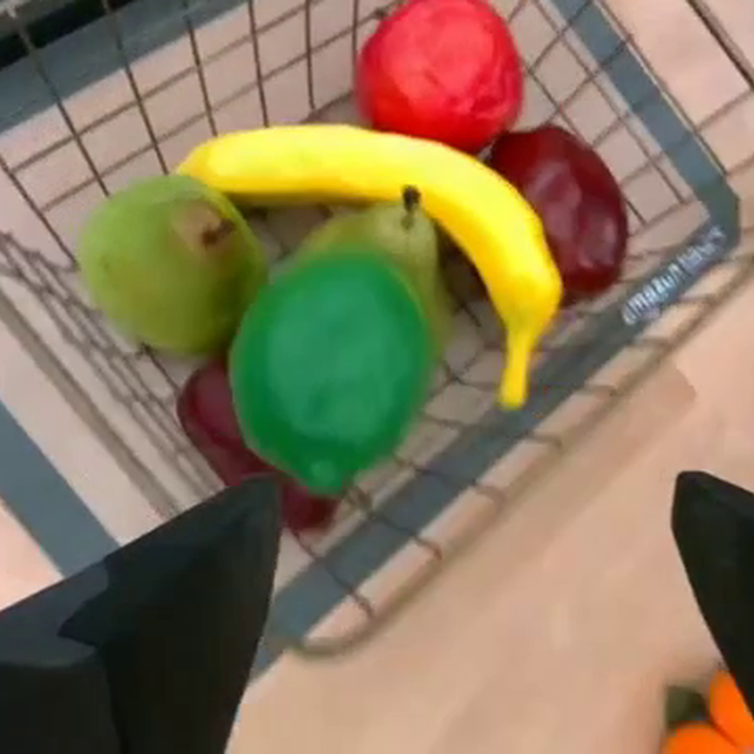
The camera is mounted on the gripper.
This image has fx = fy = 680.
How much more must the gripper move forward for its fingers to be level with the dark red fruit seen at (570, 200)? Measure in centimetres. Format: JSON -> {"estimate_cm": 22.2}
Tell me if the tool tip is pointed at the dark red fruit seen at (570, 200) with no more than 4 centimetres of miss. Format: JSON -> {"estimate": false}
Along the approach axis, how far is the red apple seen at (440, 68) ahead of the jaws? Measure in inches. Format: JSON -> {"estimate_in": 9.0}
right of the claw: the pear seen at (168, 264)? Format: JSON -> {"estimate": false}
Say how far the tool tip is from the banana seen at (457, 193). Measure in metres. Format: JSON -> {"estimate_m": 0.191}
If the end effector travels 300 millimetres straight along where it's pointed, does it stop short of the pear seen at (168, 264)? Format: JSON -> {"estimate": false}
